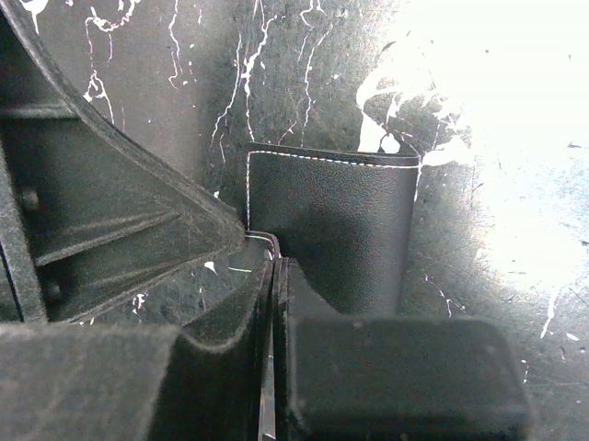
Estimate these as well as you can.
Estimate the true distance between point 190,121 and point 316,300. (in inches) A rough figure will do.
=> 5 inches
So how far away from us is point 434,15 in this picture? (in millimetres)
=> 131 millimetres
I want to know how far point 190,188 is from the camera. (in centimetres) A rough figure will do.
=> 13 centimetres
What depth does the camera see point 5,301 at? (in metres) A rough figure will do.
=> 0.09 metres
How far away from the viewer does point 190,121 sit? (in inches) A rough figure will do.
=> 7 inches
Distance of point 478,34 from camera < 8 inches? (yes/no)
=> yes
